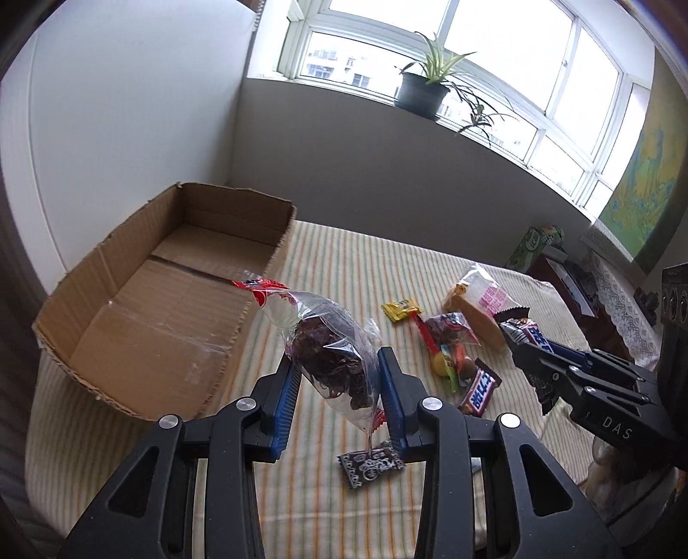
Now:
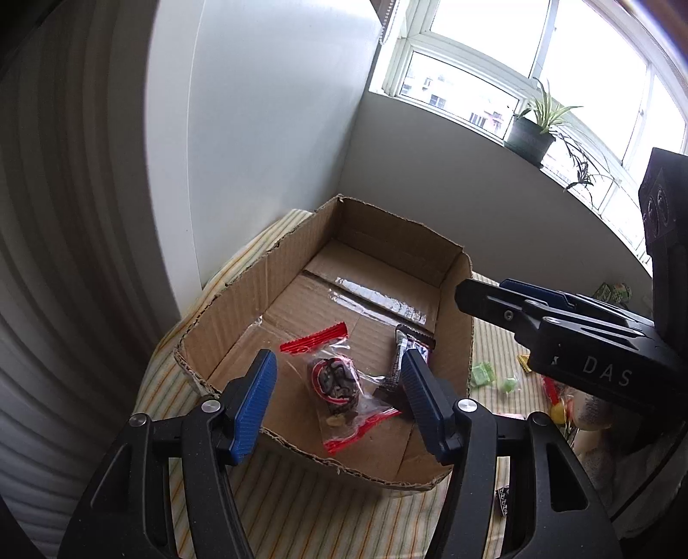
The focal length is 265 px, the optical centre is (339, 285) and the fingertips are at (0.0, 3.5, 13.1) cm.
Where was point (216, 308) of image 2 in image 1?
[60, 294]
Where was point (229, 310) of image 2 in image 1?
[75, 295]
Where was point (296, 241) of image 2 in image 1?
[131, 230]
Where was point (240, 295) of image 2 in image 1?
[82, 282]
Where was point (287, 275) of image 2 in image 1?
[132, 261]
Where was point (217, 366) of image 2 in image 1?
[78, 343]
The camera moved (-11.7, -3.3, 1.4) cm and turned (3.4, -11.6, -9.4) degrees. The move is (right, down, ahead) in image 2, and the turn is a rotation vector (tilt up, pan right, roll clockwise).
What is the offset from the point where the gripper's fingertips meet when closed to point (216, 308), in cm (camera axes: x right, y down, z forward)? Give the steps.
Same point in image 1: (60, 294)
Lens distortion: too large to triangulate
Depth by eye ≈ 15.0 cm
Right of the camera ≈ -7.6 cm
Down from the camera ≈ 1.4 cm
From the fingertips = (right, down, depth) - fingertips = (-7.6, 1.4, 15.0) - (0.0, 3.5, 13.1) = (-7.6, -2.1, 1.9) cm
If I closed now, would that point be between the fingertips? no
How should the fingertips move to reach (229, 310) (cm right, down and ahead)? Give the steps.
Same point in image 1: (75, 295)
Lens distortion: too large to triangulate
Depth by eye ≈ 16.7 cm
Right of the camera ≈ -7.4 cm
Down from the camera ≈ 1.7 cm
From the fingertips = (right, down, depth) - fingertips = (-7.4, 1.7, 16.7) - (0.0, 3.5, 13.1) = (-7.4, -1.8, 3.6) cm
If I closed now, would that point be between the fingertips? no
